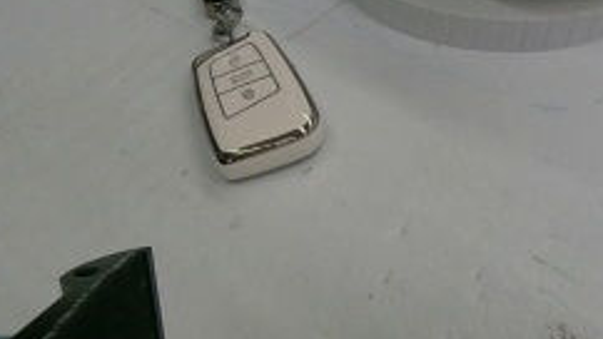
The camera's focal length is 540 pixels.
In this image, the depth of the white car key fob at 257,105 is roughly 19.0 cm.
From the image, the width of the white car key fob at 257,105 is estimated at 3.6 cm.
